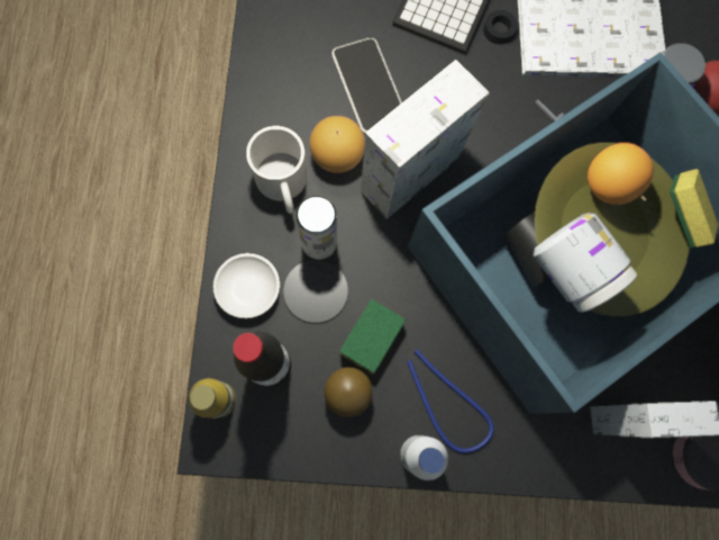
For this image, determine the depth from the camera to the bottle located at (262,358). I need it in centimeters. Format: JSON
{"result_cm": 69.4}
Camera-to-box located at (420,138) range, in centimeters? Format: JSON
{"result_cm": 76.0}
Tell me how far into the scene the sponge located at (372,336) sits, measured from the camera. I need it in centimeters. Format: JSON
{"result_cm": 86.8}
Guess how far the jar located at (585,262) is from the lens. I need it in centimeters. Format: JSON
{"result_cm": 73.0}
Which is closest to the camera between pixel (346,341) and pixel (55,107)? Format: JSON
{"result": "pixel (346,341)"}
